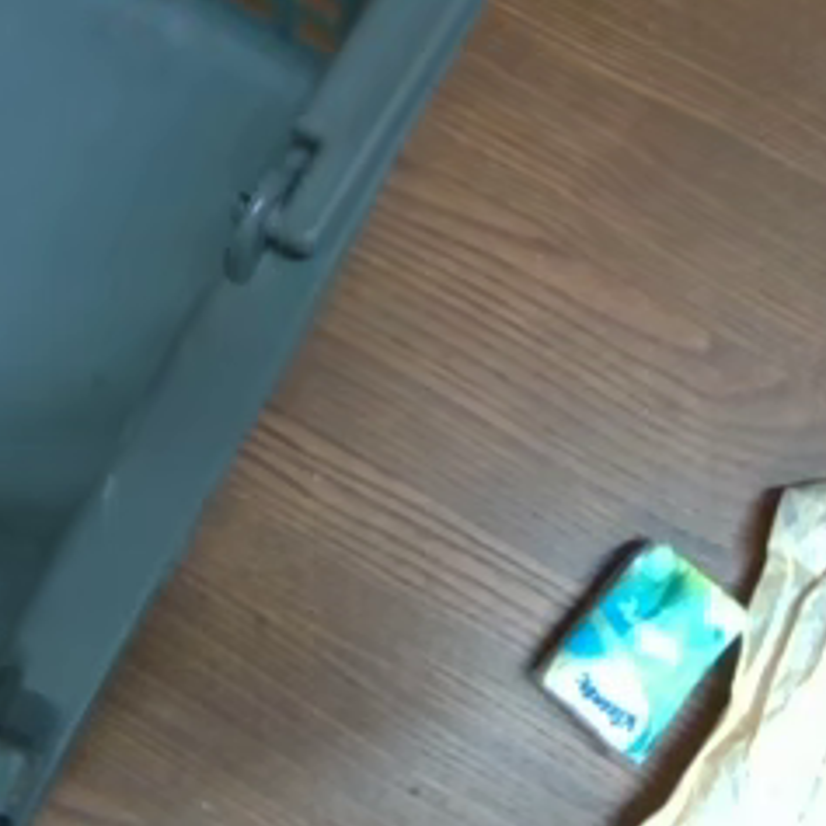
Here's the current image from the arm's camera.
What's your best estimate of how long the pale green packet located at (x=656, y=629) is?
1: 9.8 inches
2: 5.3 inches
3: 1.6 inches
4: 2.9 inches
4: 2.9 inches

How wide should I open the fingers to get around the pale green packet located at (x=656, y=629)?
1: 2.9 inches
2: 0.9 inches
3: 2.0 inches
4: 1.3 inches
3: 2.0 inches

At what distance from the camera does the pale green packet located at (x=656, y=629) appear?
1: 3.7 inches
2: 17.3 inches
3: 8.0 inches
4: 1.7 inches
2: 17.3 inches

